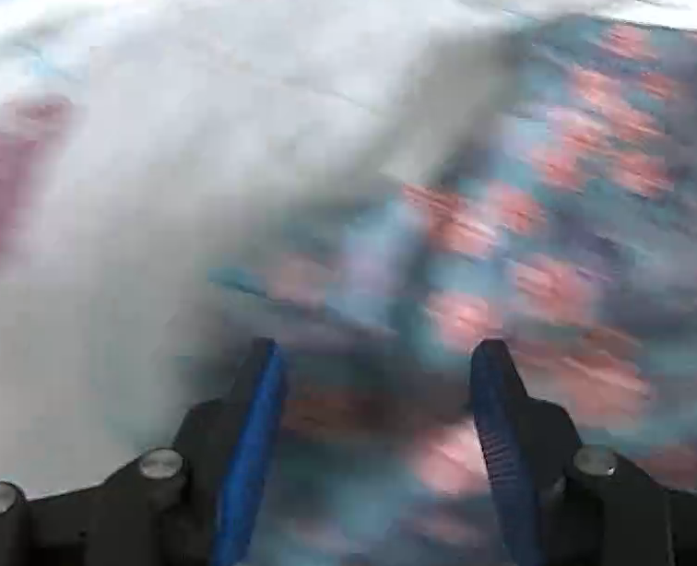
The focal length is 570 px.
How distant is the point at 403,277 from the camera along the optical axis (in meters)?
0.144

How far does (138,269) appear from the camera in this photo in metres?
0.200

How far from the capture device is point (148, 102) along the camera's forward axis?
24.0 cm

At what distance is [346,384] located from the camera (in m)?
0.130

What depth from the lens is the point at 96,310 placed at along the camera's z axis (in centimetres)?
19.9

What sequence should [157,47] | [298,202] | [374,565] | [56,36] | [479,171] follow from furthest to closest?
[56,36], [157,47], [298,202], [479,171], [374,565]

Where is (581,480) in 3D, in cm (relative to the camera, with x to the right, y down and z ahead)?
(3.4, 3.0, 7.5)

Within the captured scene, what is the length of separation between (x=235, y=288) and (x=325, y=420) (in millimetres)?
71

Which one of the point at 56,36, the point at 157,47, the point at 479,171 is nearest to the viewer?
the point at 479,171

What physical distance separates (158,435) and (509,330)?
0.110 metres

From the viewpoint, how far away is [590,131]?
0.578 ft

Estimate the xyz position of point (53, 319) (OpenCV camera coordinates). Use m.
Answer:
(-0.117, 0.017, 0.203)

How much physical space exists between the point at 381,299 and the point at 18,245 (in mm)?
178

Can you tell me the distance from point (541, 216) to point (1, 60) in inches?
13.55

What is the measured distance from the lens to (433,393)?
0.131 m

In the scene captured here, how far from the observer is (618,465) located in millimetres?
78

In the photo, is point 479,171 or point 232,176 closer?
point 479,171

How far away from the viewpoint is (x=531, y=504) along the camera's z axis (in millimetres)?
76

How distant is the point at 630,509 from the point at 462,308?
0.259ft

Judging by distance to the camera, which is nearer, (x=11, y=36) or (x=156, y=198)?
(x=156, y=198)

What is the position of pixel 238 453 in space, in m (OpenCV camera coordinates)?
(-0.018, 0.028, 0.087)

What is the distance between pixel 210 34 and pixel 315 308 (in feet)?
0.637

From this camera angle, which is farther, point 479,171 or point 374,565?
point 479,171
